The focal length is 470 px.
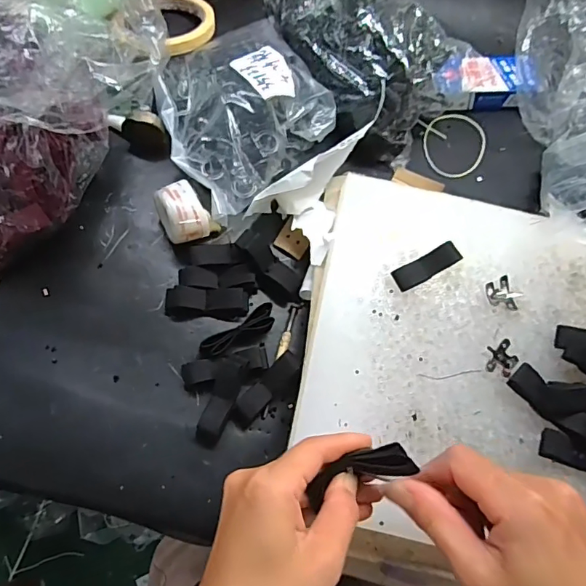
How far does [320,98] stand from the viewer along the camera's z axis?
42.4 cm

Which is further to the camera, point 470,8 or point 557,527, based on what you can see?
point 470,8

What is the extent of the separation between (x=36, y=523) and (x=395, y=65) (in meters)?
0.98

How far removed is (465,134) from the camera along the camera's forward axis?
0.49 metres

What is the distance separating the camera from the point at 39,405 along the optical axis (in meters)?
0.33

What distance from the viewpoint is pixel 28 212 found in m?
0.33

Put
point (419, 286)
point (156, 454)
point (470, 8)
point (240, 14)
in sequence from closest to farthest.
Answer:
point (156, 454) < point (419, 286) < point (240, 14) < point (470, 8)

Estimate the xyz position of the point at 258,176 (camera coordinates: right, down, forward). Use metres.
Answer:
(-0.031, -0.094, 0.399)

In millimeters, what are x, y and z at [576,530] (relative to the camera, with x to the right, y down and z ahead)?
(130, 111, 225)

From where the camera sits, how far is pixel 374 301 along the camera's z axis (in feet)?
1.18

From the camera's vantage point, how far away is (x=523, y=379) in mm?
343

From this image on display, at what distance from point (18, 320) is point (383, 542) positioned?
0.32 metres

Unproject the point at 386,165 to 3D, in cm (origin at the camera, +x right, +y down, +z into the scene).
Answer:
(8.5, -11.7, 46.9)

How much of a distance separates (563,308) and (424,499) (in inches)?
8.62

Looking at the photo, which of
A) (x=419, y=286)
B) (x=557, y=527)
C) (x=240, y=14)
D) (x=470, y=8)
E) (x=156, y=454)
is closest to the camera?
(x=557, y=527)

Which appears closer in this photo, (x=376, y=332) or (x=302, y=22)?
(x=376, y=332)

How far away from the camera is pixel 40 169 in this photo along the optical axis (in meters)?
0.31

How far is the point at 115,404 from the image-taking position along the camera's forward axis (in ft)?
1.12

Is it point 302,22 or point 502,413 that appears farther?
point 302,22

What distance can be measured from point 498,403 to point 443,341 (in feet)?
0.19

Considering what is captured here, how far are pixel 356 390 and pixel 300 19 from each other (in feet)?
1.07

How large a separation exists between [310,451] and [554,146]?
0.40 metres

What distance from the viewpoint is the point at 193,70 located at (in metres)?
0.42
